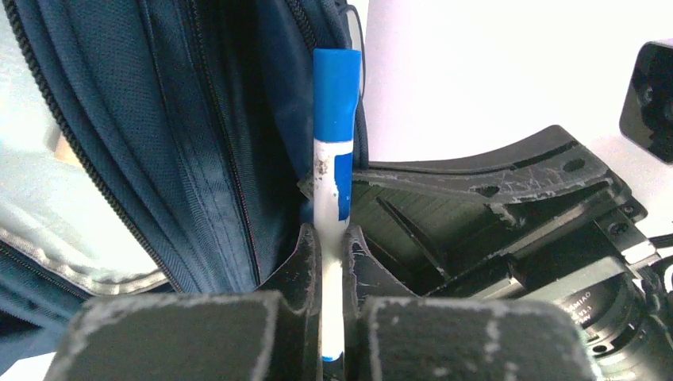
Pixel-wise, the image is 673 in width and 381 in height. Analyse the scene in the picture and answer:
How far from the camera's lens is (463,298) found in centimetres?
14.8

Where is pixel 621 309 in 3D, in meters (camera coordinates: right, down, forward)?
(0.131, 0.054, 0.156)

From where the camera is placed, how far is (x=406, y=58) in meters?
0.66

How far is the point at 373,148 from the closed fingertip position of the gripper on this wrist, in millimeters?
593

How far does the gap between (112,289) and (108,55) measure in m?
0.18

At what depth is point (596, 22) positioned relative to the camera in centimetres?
52.2

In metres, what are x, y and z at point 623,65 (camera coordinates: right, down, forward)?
(0.439, -0.194, 0.520)

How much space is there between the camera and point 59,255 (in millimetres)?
200

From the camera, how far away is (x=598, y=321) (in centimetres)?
15.4

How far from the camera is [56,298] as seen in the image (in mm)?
187

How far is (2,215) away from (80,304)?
6.5 cm

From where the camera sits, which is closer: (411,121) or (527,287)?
(527,287)

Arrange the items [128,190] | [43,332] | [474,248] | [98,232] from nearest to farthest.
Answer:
[128,190], [474,248], [43,332], [98,232]

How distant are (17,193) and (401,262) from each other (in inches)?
8.04

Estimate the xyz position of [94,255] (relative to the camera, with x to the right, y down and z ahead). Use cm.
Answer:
(-15.9, 4.2, 21.9)

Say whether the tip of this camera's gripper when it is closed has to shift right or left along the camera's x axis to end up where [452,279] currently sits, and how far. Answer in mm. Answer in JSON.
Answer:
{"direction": "right", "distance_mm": 56}

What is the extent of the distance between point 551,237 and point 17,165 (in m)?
0.26

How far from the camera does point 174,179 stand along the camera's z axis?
0.465 feet

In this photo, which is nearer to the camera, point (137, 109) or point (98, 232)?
point (137, 109)

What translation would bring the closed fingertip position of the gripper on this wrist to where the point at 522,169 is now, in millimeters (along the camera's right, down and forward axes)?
(86, -28, 5)

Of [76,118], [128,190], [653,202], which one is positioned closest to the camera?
[76,118]

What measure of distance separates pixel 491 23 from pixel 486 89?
109mm

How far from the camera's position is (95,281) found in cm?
22.3

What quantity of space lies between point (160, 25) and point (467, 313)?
0.437 ft

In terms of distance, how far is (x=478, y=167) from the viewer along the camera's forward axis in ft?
0.55

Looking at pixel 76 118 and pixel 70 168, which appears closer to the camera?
pixel 76 118

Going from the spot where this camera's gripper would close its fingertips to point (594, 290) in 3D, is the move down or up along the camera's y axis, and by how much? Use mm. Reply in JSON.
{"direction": "down", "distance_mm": 26}
